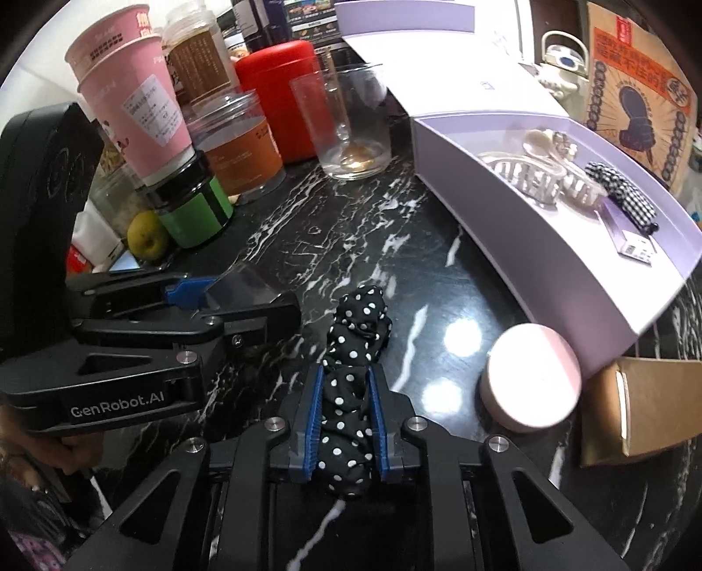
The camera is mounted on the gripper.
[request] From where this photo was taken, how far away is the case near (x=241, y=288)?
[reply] 0.138 metres
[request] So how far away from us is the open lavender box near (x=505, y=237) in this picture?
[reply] 0.134 metres
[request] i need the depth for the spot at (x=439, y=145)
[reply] 0.167 metres
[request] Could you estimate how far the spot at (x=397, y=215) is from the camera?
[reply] 0.203 metres
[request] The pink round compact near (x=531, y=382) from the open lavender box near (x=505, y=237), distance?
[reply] 0.084 metres
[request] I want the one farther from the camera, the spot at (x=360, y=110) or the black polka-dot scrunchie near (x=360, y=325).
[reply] The spot at (x=360, y=110)
